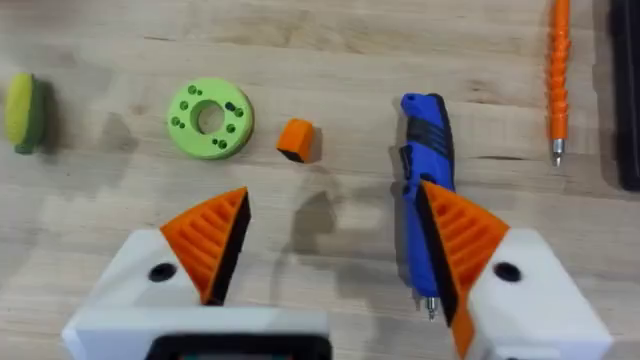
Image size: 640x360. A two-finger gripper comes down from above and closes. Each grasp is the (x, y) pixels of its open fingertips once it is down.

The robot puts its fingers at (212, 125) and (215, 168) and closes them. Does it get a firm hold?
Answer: Yes

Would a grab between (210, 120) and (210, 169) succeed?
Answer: Yes

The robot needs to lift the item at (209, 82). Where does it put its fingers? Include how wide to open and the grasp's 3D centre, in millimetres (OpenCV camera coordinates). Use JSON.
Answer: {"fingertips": [[186, 162], [212, 123]], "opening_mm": 52, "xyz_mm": [-139, -35, 406]}

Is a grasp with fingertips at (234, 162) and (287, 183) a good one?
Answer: No

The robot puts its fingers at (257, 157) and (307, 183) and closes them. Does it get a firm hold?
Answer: No

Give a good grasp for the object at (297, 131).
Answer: [[273, 132], [319, 142]]

